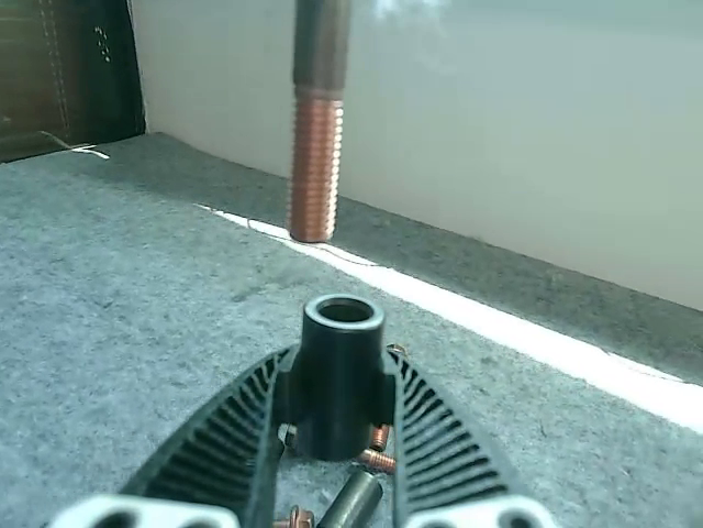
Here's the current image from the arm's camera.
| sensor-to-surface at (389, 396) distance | 112 mm. |
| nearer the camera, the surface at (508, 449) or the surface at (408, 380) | The surface at (408, 380). |
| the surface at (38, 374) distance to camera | 300 mm. |
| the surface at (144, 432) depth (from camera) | 269 mm. |
